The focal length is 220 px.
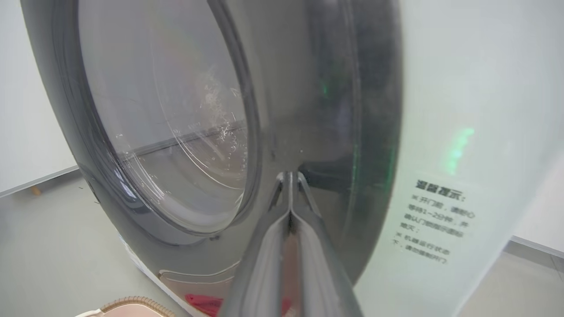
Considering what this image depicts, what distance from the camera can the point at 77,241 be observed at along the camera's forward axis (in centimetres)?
73.4

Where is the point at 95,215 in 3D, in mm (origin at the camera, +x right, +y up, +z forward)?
(-751, -169, 863)

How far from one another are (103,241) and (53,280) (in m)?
0.169

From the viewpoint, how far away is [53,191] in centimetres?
101.9

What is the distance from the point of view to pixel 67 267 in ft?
2.078

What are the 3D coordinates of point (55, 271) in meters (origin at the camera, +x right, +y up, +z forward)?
(-0.677, -0.294, 0.617)

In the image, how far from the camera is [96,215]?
2.830 feet

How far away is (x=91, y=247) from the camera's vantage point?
710mm

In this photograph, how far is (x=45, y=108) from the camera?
2.400ft

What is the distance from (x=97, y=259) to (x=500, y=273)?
4.080ft

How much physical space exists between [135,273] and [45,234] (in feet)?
1.565

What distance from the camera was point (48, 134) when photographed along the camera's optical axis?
0.753 m

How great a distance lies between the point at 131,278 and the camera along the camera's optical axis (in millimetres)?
599

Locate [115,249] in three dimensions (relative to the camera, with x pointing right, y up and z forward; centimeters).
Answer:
(-54.4, -24.9, 70.1)

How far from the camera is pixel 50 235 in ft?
2.482
